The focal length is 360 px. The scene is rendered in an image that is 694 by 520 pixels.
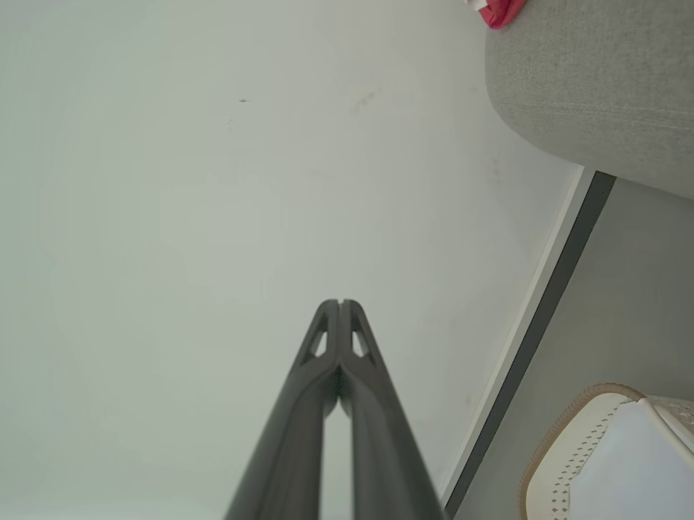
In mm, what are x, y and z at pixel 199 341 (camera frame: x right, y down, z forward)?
(-281, 153, 645)

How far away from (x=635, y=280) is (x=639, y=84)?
0.46m

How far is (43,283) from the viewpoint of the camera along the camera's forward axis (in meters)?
0.57

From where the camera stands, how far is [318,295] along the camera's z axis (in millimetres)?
627

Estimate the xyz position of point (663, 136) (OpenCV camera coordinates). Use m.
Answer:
(0.178, -0.070, 0.195)

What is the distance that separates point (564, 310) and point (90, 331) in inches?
35.04

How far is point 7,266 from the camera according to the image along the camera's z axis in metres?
0.55

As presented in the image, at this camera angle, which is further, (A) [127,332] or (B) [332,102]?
(A) [127,332]

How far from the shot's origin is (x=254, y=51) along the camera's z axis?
477 mm

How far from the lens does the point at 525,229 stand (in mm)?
616

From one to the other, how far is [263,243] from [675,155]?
1.661ft

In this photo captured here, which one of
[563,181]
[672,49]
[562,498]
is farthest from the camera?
[563,181]

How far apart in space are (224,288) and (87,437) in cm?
50.1

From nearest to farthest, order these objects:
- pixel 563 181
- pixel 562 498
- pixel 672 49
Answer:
pixel 672 49 < pixel 562 498 < pixel 563 181

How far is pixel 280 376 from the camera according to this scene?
694 mm

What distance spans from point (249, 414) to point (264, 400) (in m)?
0.05

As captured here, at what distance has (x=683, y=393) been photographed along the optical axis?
1.423 ft

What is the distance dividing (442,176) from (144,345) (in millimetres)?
610

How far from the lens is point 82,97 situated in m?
0.47

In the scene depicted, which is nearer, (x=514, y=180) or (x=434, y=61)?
(x=434, y=61)

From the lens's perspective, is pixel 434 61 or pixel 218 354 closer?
pixel 434 61

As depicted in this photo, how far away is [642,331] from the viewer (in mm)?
506

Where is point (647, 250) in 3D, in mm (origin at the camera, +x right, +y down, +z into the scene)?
(451, -14, 518)
